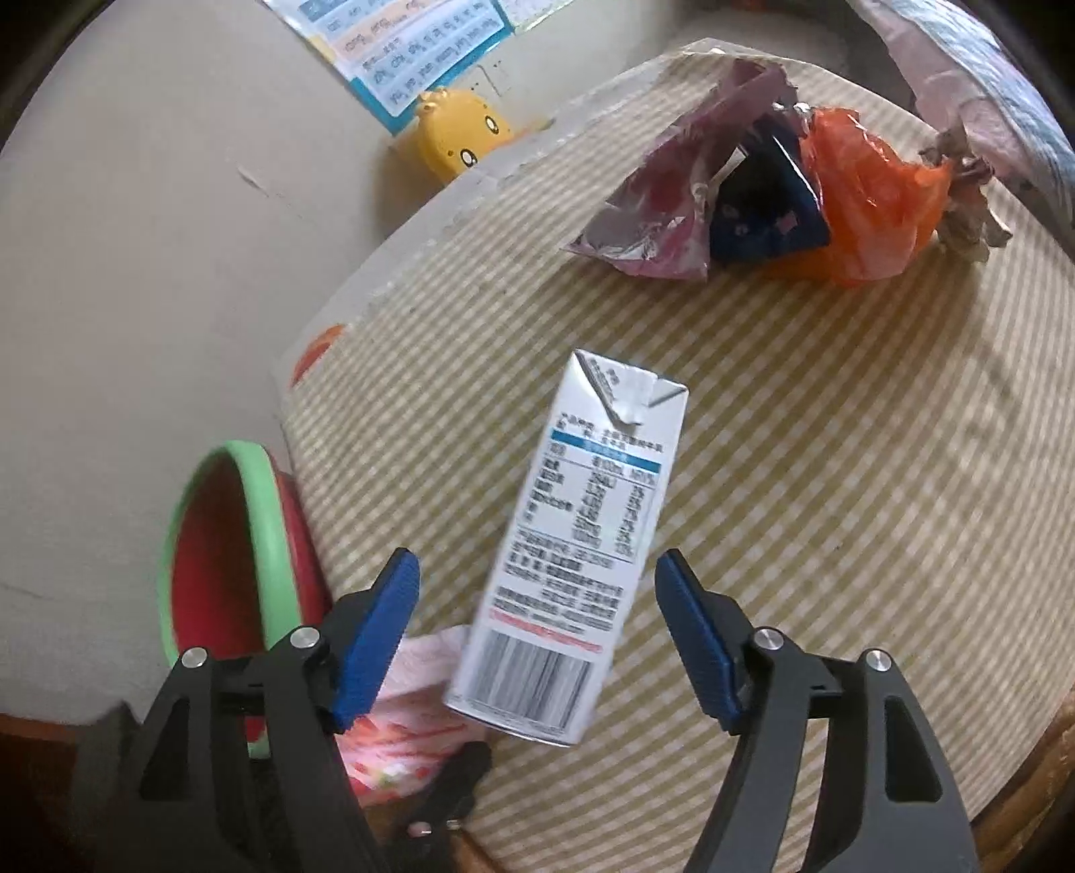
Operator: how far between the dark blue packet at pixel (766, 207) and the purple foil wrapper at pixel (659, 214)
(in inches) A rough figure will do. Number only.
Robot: 2
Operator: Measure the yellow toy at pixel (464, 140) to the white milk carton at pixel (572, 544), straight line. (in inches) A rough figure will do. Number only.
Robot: 24
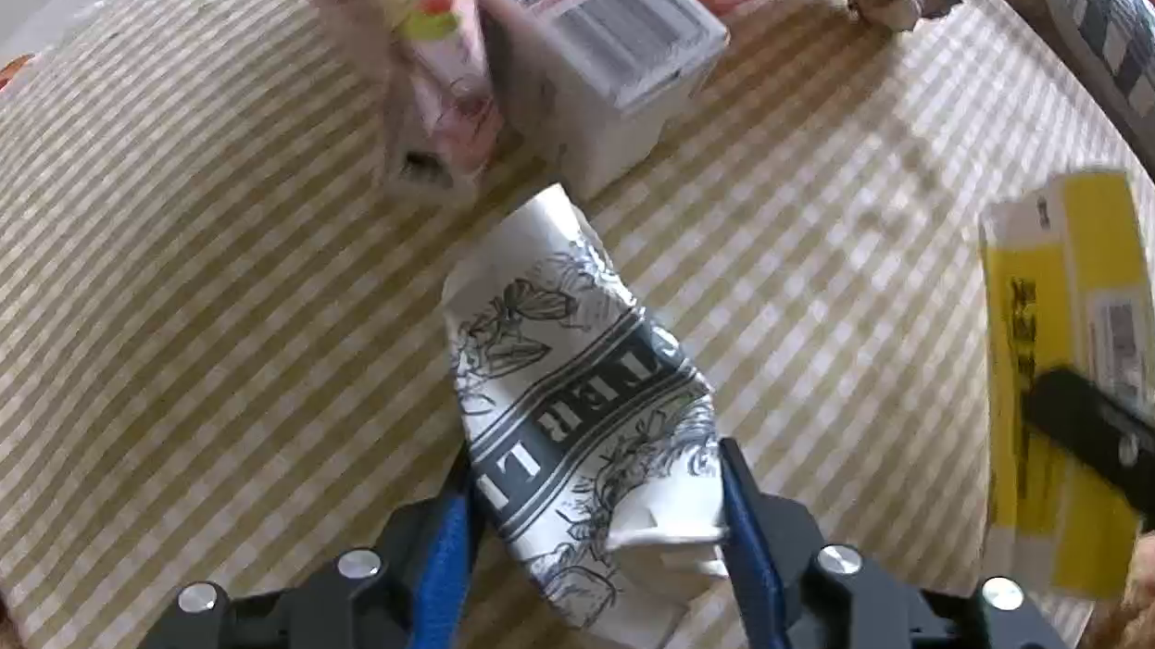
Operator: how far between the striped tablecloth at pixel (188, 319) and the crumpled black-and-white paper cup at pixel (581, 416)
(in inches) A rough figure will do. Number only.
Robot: 4
